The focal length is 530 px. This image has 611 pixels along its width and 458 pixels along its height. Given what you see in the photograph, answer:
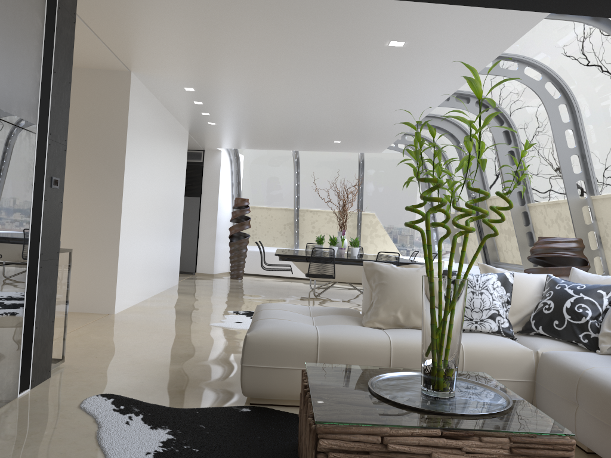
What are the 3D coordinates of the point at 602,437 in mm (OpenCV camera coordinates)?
(1467, 1030, 2615)

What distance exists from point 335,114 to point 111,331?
14.6ft

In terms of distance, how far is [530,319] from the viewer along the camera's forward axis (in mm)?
3711

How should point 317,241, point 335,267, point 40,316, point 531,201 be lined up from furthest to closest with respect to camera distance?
point 317,241
point 335,267
point 531,201
point 40,316

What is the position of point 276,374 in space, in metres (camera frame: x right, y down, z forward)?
(-0.18, 0.89, 3.25)

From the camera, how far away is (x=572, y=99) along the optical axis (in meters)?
5.95

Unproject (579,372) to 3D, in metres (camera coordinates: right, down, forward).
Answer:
(1.50, 0.79, 2.90)

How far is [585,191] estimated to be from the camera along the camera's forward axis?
617 cm

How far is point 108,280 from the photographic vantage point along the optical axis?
628cm

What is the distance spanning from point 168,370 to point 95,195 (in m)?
3.09

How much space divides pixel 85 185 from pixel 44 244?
3.09 metres

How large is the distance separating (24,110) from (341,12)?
2505 mm

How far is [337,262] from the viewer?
27.8ft

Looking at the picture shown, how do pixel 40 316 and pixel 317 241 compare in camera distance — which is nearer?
pixel 40 316

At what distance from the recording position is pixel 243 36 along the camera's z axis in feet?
16.2

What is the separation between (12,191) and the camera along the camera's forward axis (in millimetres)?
2960

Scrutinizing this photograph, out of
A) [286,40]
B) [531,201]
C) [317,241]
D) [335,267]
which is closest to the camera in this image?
[286,40]

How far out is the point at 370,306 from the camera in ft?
12.7

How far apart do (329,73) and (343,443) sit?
471 centimetres

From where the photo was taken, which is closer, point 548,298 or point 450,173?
point 450,173

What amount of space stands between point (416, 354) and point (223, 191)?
9.65 metres

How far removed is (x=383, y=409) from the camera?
208cm

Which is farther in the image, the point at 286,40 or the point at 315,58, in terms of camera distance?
the point at 315,58
